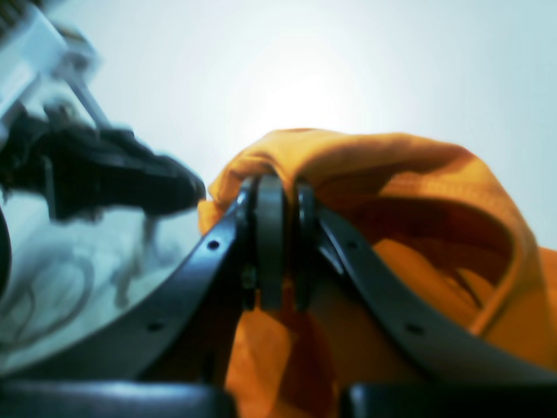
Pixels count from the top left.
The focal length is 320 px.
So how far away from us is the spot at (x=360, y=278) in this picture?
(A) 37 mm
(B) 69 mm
(B)

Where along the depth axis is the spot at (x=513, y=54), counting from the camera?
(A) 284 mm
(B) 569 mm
(A)

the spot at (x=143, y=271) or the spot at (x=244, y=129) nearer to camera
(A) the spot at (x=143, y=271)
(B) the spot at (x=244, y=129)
(A)

